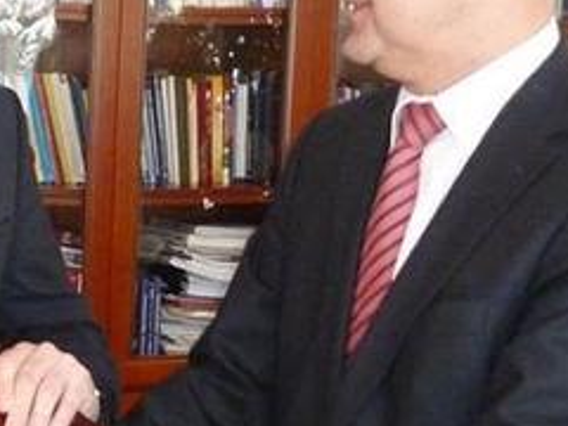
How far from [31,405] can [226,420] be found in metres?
0.35

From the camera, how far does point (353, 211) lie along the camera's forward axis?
6.01ft

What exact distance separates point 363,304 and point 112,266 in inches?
70.2

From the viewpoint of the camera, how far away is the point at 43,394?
5.83 feet

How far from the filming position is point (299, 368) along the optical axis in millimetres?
1824

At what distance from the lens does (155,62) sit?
3.57 metres

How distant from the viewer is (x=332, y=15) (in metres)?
3.63

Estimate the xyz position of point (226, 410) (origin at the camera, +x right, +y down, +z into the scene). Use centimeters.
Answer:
(-7, 24, 205)

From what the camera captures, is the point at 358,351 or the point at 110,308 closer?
the point at 358,351

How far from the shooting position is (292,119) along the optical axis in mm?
3629

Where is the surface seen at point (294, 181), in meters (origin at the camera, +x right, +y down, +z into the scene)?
(0.01, -0.04, 2.00)

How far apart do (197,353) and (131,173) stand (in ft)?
4.73

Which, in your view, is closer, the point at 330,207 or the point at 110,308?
the point at 330,207

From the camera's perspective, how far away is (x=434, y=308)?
163 centimetres

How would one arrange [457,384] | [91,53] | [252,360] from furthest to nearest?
[91,53], [252,360], [457,384]

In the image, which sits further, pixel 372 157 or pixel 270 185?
pixel 270 185

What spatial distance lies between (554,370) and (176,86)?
84.8 inches

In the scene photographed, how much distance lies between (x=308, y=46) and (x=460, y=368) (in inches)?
81.6

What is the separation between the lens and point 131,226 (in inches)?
138

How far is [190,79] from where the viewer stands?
362 cm

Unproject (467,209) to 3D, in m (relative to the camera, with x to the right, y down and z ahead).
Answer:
(0.18, 0.00, 1.67)

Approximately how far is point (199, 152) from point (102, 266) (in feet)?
1.16

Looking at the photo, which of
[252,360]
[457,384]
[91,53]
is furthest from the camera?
[91,53]
